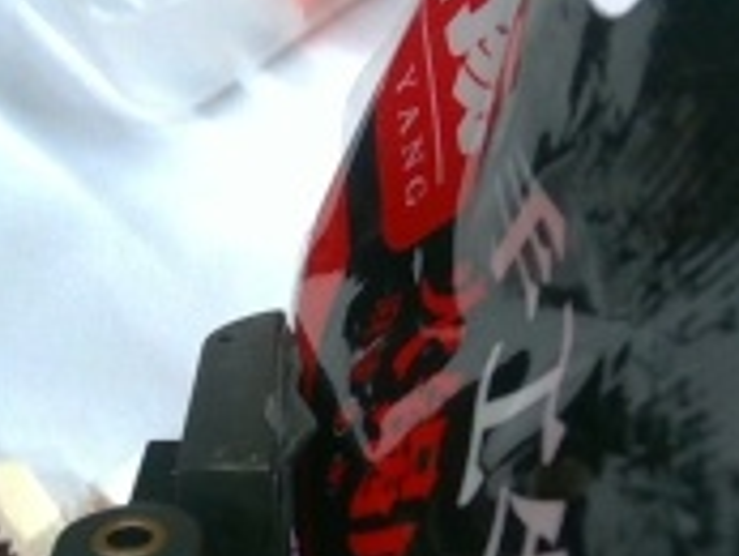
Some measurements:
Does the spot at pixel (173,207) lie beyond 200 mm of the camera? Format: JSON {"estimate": true}
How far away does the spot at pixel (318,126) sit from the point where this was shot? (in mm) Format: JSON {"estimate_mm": 299}
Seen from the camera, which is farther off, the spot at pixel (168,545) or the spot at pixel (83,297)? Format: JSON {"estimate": "spot at pixel (83,297)"}
